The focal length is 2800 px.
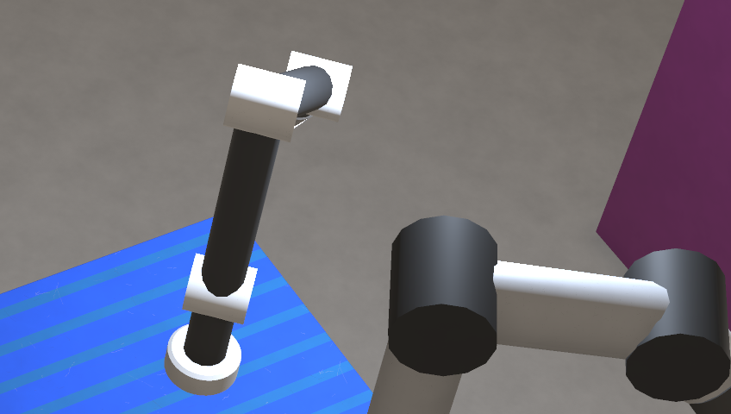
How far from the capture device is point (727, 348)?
2.72m

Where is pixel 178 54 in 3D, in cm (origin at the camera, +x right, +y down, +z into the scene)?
(-30.4, -24.8, 456.2)

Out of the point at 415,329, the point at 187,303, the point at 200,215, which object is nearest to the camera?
the point at 415,329

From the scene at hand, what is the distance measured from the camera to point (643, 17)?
4850 millimetres

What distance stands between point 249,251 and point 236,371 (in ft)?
0.69

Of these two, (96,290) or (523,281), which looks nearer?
(523,281)

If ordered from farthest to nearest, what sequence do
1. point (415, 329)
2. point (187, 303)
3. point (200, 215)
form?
point (200, 215) → point (187, 303) → point (415, 329)

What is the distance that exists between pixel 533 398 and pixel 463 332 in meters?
1.64

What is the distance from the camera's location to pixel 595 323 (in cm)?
267.7

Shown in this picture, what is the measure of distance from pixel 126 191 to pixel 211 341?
125.8cm

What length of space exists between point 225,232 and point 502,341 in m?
0.42

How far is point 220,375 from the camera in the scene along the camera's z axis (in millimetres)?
3133

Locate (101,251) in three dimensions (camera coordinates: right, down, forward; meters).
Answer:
(-0.400, 0.067, 4.243)

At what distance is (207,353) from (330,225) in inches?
49.81

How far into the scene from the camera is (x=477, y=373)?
4228 millimetres

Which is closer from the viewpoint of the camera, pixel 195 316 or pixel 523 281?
pixel 523 281

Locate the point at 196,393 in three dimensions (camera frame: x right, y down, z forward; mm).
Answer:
(-190, 209, 3145)

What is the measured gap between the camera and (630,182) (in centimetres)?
435.4

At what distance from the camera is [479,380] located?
4.22 metres

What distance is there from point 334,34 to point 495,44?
277mm

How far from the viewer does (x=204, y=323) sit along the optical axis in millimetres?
3087

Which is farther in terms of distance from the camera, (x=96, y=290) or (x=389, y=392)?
(x=96, y=290)

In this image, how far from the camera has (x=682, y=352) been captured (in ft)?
8.90
